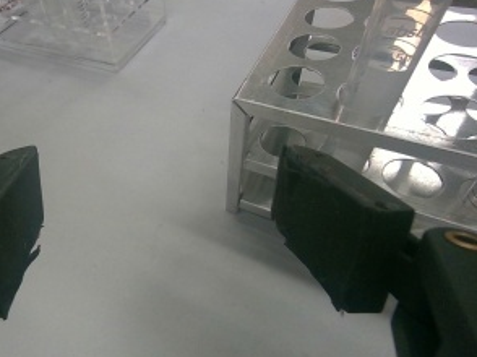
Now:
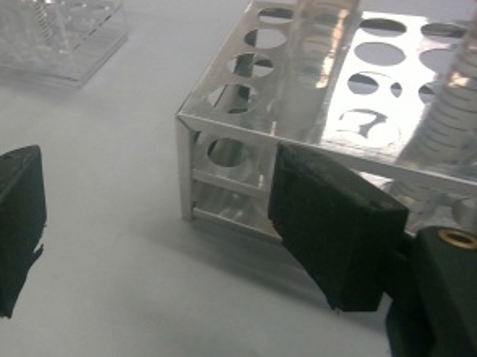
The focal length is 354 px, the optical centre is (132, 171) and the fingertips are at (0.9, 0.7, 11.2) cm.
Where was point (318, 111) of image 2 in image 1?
[399, 96]
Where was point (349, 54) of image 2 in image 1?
[435, 34]
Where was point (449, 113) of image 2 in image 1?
out of view
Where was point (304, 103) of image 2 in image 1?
[381, 87]
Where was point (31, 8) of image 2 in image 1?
out of view
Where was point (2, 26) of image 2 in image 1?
[39, 8]
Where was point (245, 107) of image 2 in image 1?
[308, 93]
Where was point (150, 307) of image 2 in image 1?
[191, 301]
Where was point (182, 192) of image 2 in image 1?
[230, 182]
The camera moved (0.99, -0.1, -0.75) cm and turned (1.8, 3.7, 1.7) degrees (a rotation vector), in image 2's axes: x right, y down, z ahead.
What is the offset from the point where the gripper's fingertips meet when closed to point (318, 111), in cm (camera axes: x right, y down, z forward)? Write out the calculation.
Same point in image 1: (399, 96)
Lens distortion: small
Without the rotation = (399, 96) rotated by (-1.8, -3.7, -1.7) degrees = (361, 103)
Parallax in x = 361 - 318 = 43 px
Pixels from centre = 361 - 132 = 229 px
Depth = (focal length · move right - pixels from centre · move ahead) / parallax = (354 · 0.99 - 229 · (-0.75)) / 43 = (350.46 - (-171.75)) / 43 = 522.21 / 43 = 12.1 cm
Right of the camera = (x - centre x) · depth / focal length = (318 - 132) · 12.1 / 354 = 6.4 cm
Down from the camera = (y - centre y) · depth / focal length = (111 - 171) · 12.1 / 354 = -2.1 cm
Offset = (right, down, depth) - fingertips = (6.4, -2.1, 12.1) - (0.9, 0.7, 11.2) = (5.5, -2.8, 0.9) cm
Between the fingers? no
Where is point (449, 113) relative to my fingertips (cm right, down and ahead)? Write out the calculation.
Same point in image 1: out of view, so can't triangulate
Estimated depth ≈ 9.9 cm
Right of the camera = (x - centre x) · depth / focal length = (449 - 132) · 9.9 / 354 = 8.9 cm
Down from the camera = (y - centre y) · depth / focal length = (113 - 171) · 9.9 / 354 = -1.6 cm
Offset = (right, down, depth) - fingertips = (8.9, -1.6, 9.9) - (0.9, 0.7, 11.2) = (8.0, -2.3, -1.3) cm
Between the fingers? no
